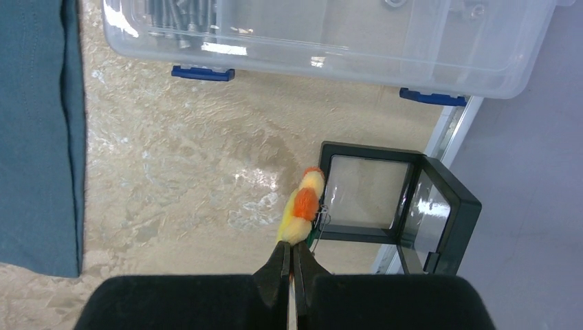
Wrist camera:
foreground pick, the surface at <554, 208> vs the surface at <29, 294>:
The surface at <554, 208>
the surface at <350, 53> to the surface at <93, 121> dist:
6.3 in
the surface at <93, 121> depth from viewpoint:
7.2 in
farther item, the surface at <350, 53> vs the surface at <91, 217>:
The surface at <91, 217>
line length the surface at <91, 217> to the surface at <101, 203>:
0.6 in
the surface at <29, 294> to the surface at <166, 117> dist:
7.2 in
